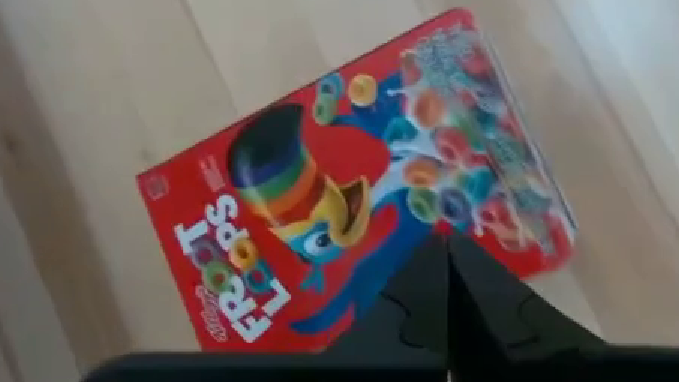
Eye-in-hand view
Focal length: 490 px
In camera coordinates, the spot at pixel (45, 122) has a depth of 24.6 centimetres.
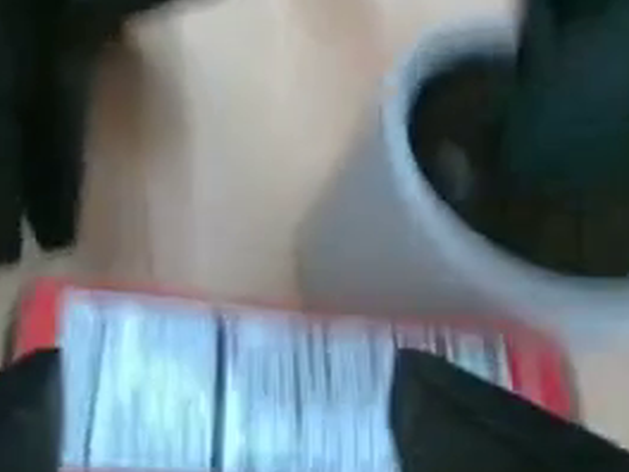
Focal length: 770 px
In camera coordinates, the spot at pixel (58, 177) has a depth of 21.1 centimetres.
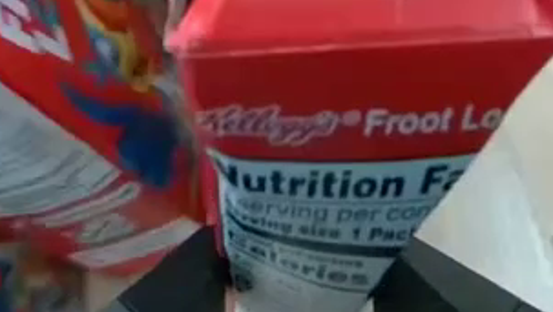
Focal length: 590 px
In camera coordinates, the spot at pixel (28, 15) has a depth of 11.2 centimetres.
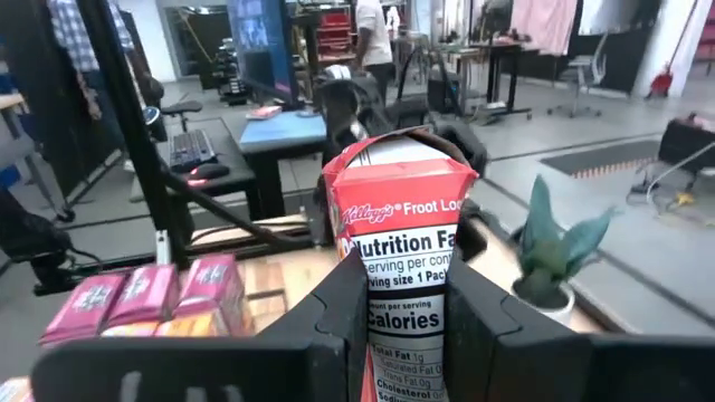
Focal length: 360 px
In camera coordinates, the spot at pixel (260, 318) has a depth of 66.0 centimetres.
